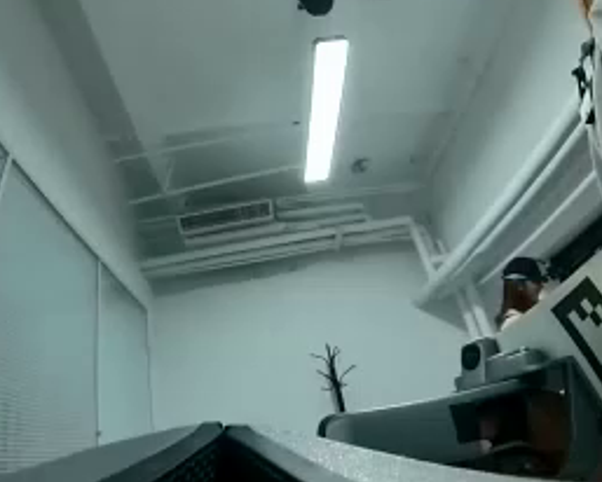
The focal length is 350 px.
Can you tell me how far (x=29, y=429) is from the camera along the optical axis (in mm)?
1129

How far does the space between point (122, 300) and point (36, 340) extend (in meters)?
1.45

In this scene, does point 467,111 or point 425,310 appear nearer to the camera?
point 467,111

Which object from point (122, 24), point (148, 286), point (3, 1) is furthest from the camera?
point (148, 286)

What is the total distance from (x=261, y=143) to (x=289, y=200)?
748mm

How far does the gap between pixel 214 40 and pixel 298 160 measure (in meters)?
1.56

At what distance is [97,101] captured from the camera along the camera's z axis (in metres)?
2.50

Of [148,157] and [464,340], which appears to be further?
[464,340]

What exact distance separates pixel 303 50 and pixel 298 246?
77.99 inches

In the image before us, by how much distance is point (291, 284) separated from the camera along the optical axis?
12.937 ft

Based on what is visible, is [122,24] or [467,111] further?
[467,111]

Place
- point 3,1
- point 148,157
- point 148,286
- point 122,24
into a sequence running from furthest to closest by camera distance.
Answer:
1. point 148,286
2. point 148,157
3. point 122,24
4. point 3,1

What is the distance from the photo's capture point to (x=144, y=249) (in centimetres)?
368.9

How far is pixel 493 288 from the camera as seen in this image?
333.9cm

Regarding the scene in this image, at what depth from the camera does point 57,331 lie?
1.58 meters

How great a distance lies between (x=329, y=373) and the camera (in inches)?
132.59

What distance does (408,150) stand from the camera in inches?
149.15

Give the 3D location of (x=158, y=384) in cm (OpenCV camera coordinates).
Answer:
(-139.6, 147.2, 317.2)

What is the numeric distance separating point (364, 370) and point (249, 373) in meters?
1.15

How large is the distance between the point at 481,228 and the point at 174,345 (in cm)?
304.2

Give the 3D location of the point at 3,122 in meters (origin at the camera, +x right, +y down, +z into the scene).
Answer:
(-1.441, -0.611, 1.301)

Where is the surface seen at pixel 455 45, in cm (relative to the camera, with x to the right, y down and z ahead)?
(134.8, -161.8, 273.2)

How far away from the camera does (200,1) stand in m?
2.03
